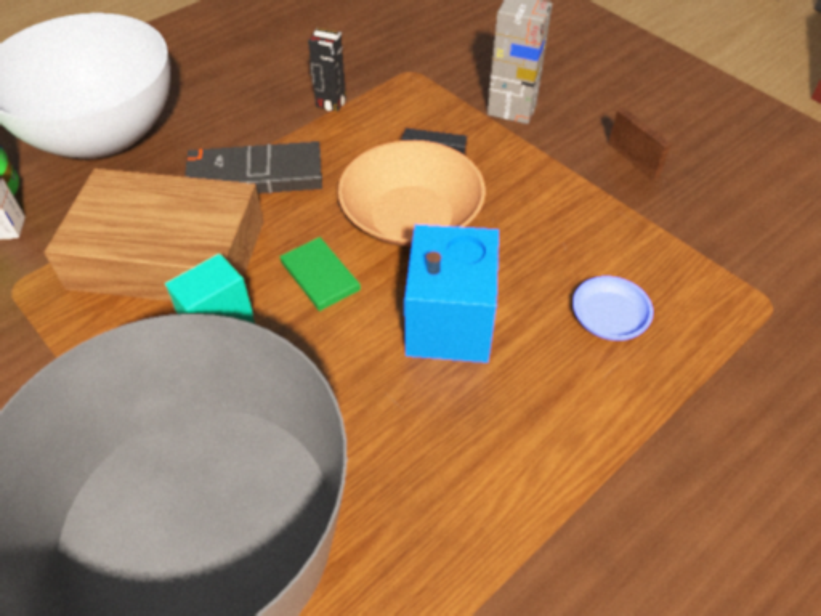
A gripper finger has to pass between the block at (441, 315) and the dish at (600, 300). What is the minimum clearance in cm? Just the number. 5.9
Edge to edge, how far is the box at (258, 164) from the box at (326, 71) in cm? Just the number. 5.8
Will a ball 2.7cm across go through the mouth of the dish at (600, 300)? yes
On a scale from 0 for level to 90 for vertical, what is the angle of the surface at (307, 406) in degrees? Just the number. 81
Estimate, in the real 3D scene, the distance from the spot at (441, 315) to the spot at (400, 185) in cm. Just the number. 17.7
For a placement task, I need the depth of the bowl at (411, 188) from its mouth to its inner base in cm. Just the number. 2.8
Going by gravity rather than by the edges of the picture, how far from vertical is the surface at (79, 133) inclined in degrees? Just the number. 11
